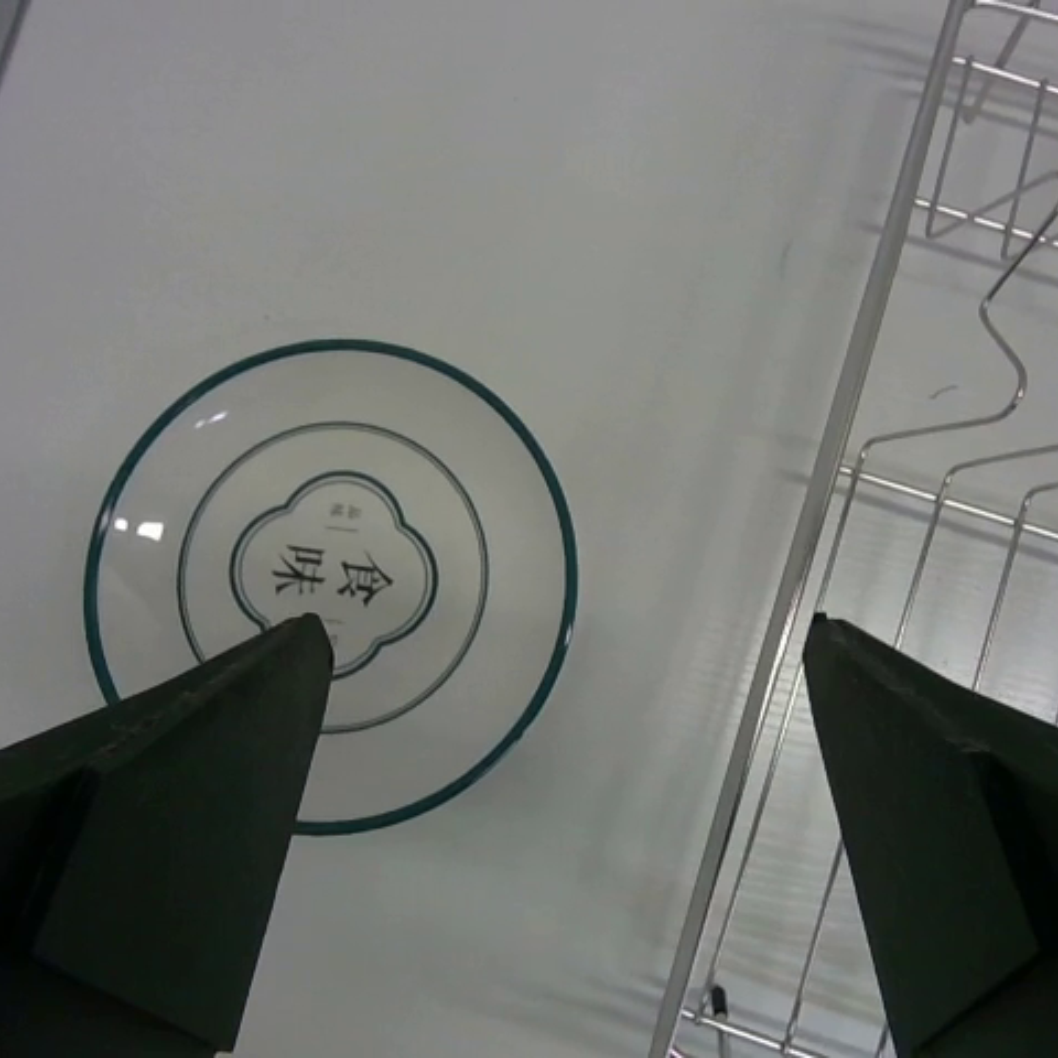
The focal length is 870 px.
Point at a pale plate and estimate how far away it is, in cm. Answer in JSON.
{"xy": [340, 479], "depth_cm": 33.7}
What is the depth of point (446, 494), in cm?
33.5
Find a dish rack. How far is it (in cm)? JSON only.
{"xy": [1050, 505], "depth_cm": 33.4}
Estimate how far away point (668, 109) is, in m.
0.365
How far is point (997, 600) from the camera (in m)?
0.327
